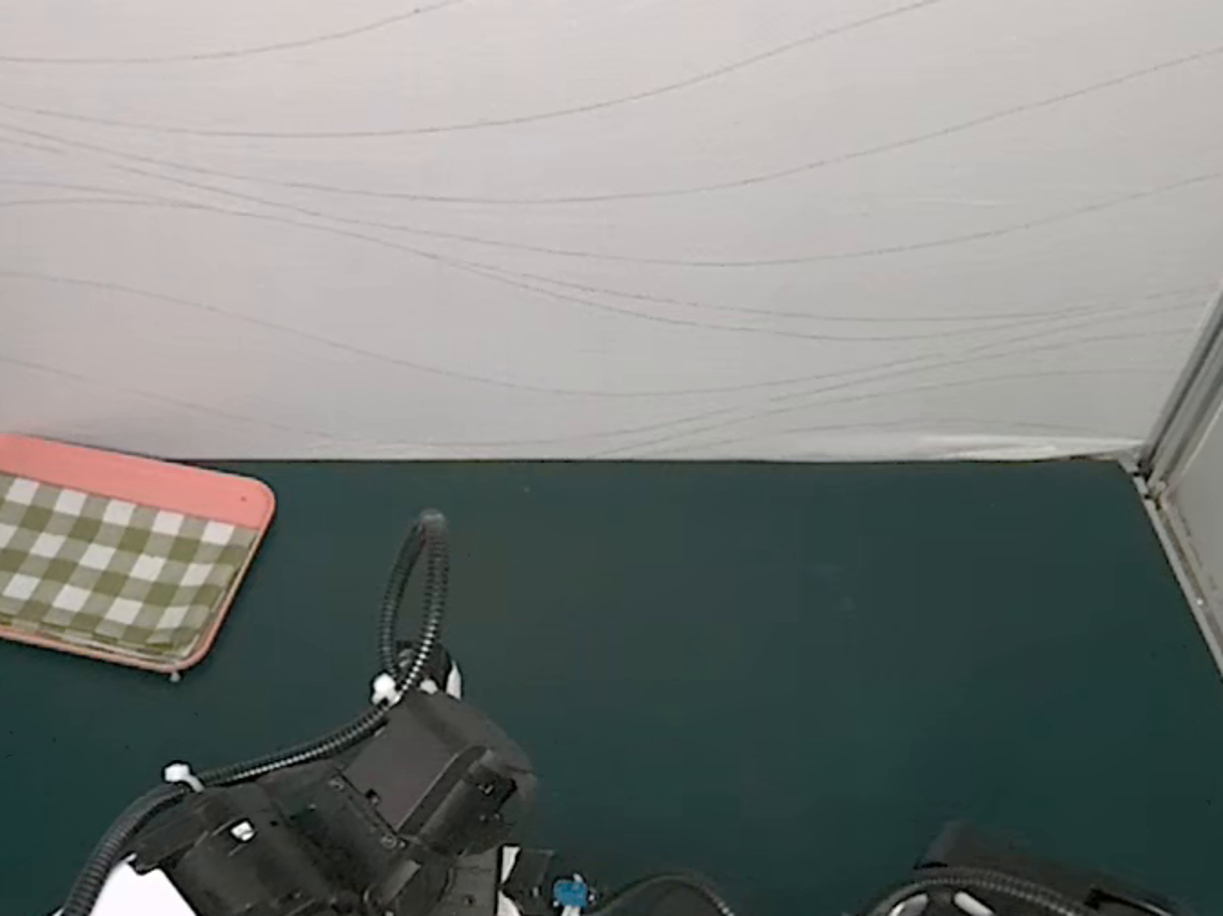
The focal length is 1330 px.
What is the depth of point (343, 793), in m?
0.577
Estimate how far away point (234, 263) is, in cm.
110.0
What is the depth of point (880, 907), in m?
0.599
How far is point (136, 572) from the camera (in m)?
1.151
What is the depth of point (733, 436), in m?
1.252
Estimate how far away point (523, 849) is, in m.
0.764
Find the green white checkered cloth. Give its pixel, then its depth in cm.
(29, 557), 116.2 cm
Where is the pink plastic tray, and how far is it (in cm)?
(71, 468), 123.2 cm
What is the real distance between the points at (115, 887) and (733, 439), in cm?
86.8
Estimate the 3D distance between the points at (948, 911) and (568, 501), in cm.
65.9
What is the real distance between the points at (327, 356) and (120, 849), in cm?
73.6
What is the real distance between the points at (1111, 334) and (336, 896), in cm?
96.1
